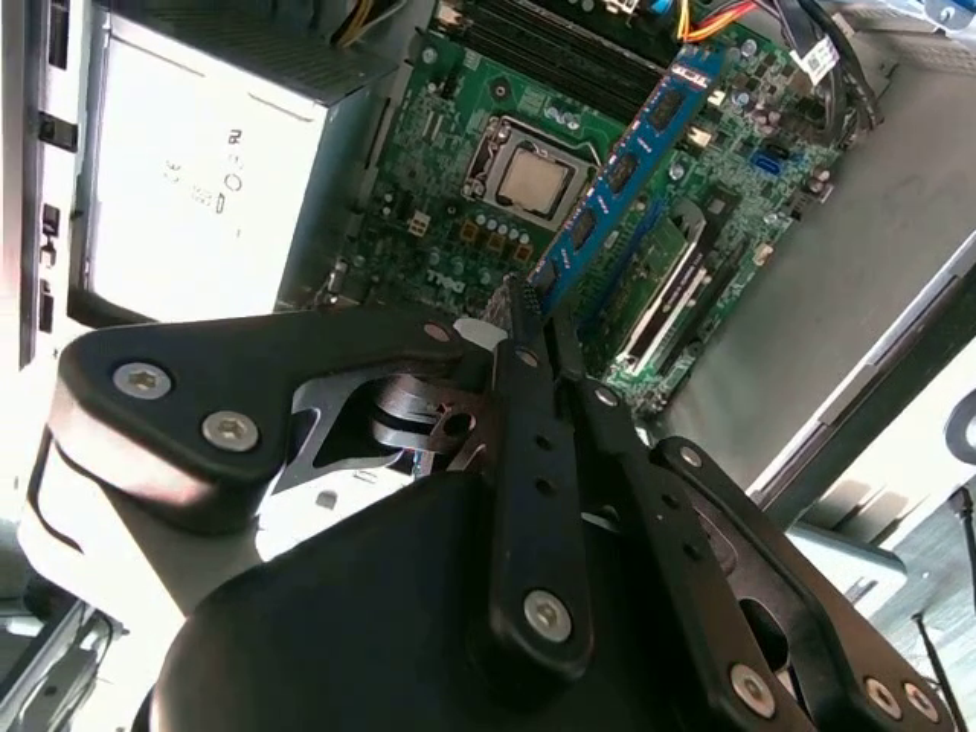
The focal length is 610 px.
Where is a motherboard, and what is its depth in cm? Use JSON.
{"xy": [510, 125], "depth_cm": 34.4}
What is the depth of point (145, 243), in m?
0.24
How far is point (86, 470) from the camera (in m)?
0.07
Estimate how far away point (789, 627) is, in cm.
9.6
